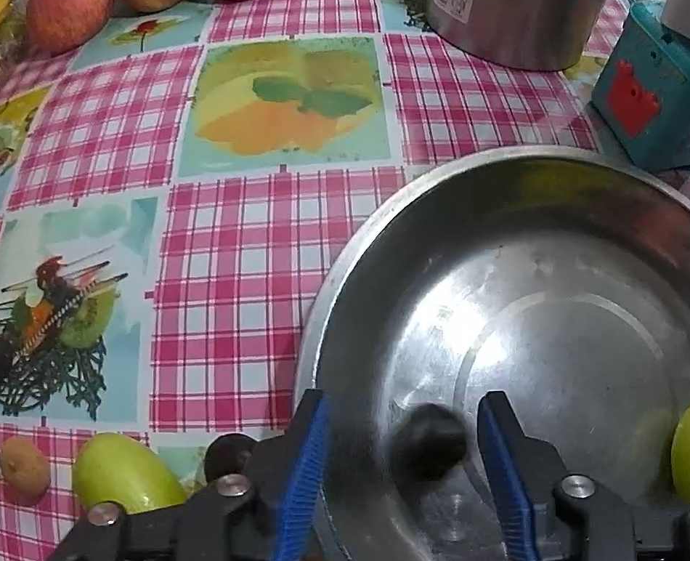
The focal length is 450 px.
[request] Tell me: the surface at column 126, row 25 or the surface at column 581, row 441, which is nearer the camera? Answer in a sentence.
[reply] Of the surface at column 126, row 25 and the surface at column 581, row 441, the shallower in depth is the surface at column 581, row 441.
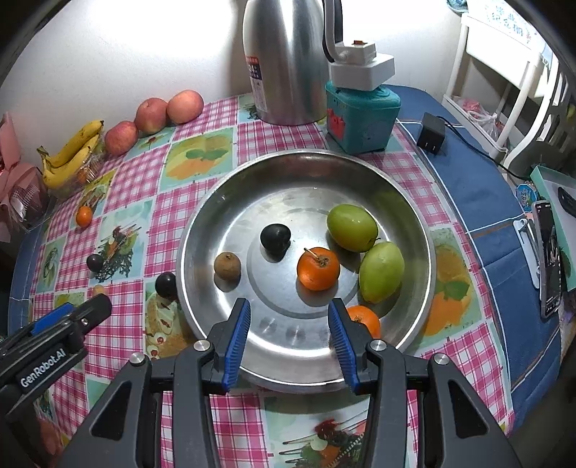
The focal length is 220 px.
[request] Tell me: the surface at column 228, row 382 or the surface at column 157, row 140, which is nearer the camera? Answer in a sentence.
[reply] Of the surface at column 228, row 382 and the surface at column 157, row 140, the shallower in depth is the surface at column 228, row 382.
